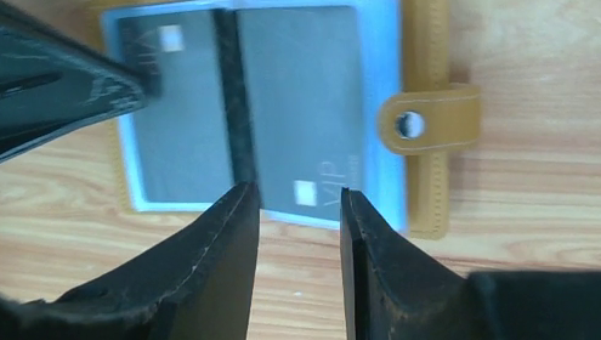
Q1. From the camera, how far is point (x=421, y=24)?
A: 3.5 inches
B: 37.4 inches
C: 17.1 inches
D: 7.8 inches
A1. D: 7.8 inches

Q2. Camera distance of point (x=4, y=203)?
A: 5.7 inches
B: 11.5 inches
A2. B: 11.5 inches

Q3. Say whether point (x=412, y=165) is located less than 5.6 inches from the camera that shot this.
A: No
B: Yes
A3. A: No

Q4. Let me know the depth of point (x=500, y=79).
A: 13.1 inches
B: 7.8 inches
A4. B: 7.8 inches

Q5. Roughly how far is point (x=37, y=108) from point (x=122, y=43) in the actual scene?
A: 0.9 inches
B: 1.8 inches
A5. B: 1.8 inches

Q6. How far is point (x=562, y=113) from me, looking through this camera?
A: 13.9 inches
B: 7.7 inches
A6. B: 7.7 inches

Q7. Work out how far point (x=500, y=79) is from point (x=412, y=165).
A: 0.4 inches
B: 0.2 inches
C: 2.0 inches
D: 0.9 inches
A7. C: 2.0 inches

